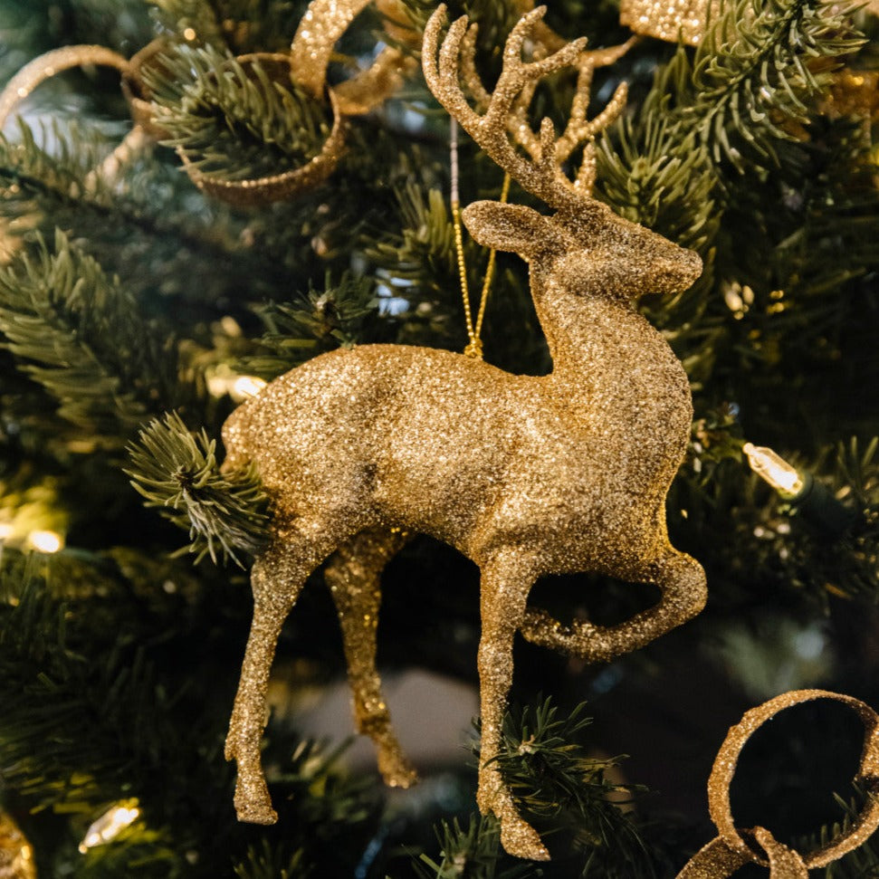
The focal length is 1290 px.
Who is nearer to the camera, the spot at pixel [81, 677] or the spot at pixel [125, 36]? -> the spot at pixel [81, 677]
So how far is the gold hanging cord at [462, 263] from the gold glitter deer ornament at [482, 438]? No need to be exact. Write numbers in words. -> forty-four millimetres
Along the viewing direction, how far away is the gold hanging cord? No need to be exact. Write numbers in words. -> two hundred fifty-four millimetres
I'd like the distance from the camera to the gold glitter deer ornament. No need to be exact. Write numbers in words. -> two hundred twenty-seven millimetres
